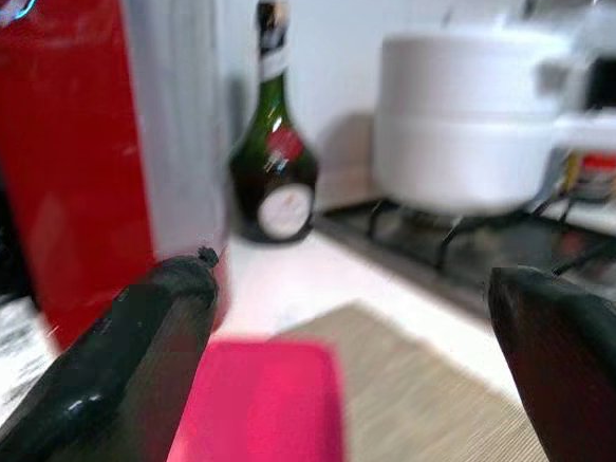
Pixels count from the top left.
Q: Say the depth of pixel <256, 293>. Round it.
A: About 0.38 m.
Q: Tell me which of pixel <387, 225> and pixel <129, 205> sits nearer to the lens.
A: Pixel <129, 205>.
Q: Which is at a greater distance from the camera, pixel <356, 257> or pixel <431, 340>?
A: Pixel <356, 257>.
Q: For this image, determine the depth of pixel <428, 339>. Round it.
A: About 0.31 m.
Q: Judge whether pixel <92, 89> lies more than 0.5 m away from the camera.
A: No.
